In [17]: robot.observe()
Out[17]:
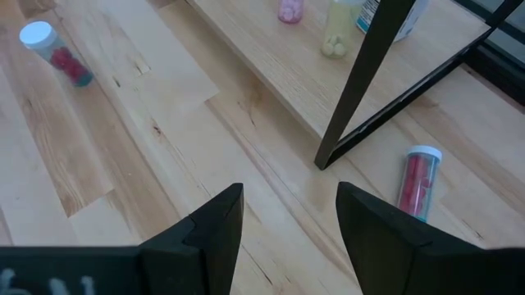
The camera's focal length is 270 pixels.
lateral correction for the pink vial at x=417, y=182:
right
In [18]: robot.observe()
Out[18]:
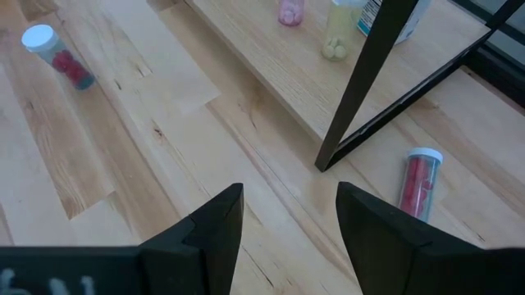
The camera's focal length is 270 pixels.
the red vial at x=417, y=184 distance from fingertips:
158 mm
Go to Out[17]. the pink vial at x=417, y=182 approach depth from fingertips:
99 mm
